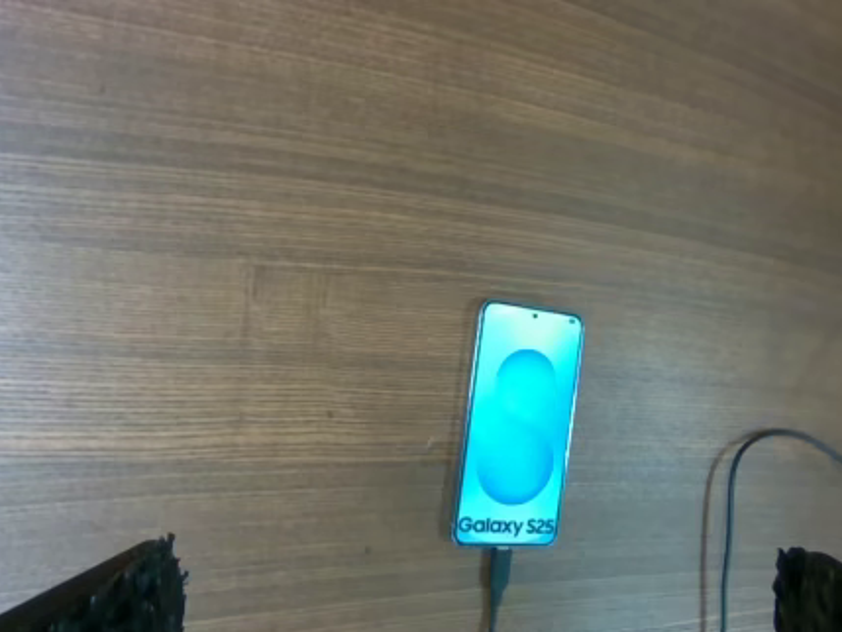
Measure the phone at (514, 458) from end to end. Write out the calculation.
Physical span ≈ 14.4 cm
Opposite edges: (504, 543), (533, 308)
Span in the image = sqrt((533 - 504)^2 + (543 - 308)^2) = 237 px
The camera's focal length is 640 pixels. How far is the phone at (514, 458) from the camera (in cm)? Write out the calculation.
Distance = focal length * physical span / span in the image = 640 * 14.4 / 237 = 38.9 cm
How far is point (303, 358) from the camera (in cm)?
34.3
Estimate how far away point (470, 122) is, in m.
0.38
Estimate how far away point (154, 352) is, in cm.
31.4
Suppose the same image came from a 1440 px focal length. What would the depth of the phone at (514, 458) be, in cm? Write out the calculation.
Distance = focal length * physical span / span in the image = 1440 * 14.4 / 237 = 87.5 cm
